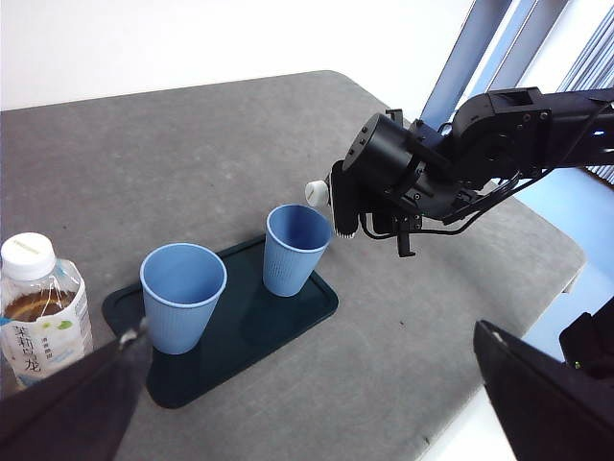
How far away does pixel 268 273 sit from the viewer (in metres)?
0.578

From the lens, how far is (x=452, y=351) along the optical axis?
0.617m

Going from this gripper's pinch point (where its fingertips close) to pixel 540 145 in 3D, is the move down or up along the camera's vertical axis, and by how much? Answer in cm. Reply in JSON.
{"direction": "up", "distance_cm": 10.1}

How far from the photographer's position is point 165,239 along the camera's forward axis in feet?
2.023

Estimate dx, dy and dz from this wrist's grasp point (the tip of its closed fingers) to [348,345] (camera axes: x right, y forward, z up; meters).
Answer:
(0.044, 0.452, -0.121)

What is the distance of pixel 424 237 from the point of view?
0.788 meters

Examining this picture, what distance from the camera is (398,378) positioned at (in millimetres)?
560

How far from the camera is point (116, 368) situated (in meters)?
0.103

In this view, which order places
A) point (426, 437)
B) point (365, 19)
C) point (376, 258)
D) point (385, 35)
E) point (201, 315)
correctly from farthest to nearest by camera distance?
point (385, 35) > point (365, 19) > point (376, 258) > point (426, 437) > point (201, 315)

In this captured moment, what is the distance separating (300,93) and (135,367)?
1.020m

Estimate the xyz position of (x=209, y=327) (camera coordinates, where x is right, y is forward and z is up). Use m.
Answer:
(-0.128, 0.531, -0.118)

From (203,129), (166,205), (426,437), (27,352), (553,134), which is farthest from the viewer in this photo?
(203,129)

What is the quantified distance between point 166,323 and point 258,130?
541 mm

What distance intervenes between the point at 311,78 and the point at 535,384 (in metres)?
1.137

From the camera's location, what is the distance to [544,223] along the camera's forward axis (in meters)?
0.940

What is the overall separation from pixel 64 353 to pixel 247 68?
821 mm

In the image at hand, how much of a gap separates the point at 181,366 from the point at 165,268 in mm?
113

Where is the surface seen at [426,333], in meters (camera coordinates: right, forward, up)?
(0.161, 0.627, -0.147)

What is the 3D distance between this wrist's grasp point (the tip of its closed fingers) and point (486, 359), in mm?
45

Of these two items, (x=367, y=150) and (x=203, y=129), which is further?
(x=203, y=129)

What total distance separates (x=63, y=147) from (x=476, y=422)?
0.720 meters

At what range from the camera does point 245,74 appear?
3.344 feet

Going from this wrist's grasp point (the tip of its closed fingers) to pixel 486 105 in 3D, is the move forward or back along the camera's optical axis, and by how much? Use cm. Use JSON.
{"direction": "forward", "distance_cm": 24.5}

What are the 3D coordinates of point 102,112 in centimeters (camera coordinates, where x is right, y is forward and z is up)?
(-37.8, 78.0, 21.1)

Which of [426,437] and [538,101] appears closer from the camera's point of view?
[538,101]

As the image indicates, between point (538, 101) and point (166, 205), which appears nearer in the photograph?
point (538, 101)

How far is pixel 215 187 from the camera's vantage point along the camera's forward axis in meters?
0.728
